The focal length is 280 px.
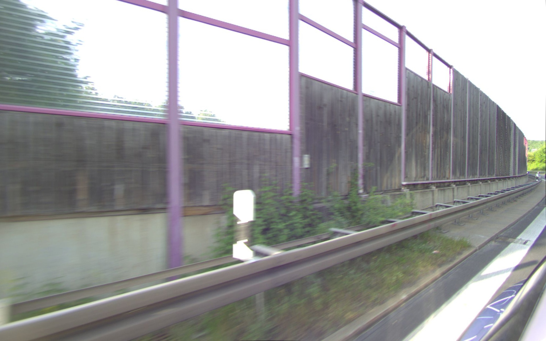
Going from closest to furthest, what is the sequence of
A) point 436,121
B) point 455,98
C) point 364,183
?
point 364,183, point 436,121, point 455,98

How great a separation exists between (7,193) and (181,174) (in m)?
1.81

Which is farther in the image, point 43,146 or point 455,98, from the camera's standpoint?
point 455,98

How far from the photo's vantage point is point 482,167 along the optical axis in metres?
12.9

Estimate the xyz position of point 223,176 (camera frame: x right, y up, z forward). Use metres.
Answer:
(-0.68, -0.13, 4.17)

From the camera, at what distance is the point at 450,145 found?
972 centimetres

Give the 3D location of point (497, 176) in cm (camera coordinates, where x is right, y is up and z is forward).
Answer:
(1190, -44, 1475)

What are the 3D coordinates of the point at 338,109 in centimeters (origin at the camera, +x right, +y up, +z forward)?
(137, 110, 556)

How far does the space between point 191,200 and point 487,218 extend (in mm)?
8505

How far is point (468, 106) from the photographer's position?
11171mm

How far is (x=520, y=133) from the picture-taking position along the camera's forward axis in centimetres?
2244

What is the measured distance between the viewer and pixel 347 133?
5.71 metres

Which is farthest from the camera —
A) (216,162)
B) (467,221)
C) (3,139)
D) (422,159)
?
(422,159)

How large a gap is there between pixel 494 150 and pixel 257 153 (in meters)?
15.6

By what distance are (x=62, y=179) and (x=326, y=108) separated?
4.16 m

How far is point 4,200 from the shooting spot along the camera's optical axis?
297 cm

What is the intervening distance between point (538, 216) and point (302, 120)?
9.50 meters

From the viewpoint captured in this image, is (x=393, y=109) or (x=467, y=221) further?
(x=467, y=221)

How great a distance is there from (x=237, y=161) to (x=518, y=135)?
1020 inches

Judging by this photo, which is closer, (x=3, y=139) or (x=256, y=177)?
(x=3, y=139)

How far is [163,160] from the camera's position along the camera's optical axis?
146 inches

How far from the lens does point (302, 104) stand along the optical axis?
15.9 ft

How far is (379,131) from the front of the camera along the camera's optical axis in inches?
259
